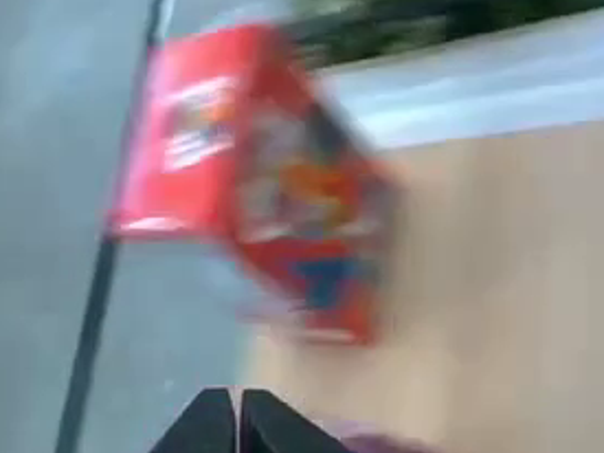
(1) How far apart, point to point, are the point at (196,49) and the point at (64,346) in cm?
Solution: 160cm
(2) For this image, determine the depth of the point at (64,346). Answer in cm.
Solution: 169cm
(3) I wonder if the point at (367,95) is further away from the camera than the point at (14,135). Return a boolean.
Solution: false
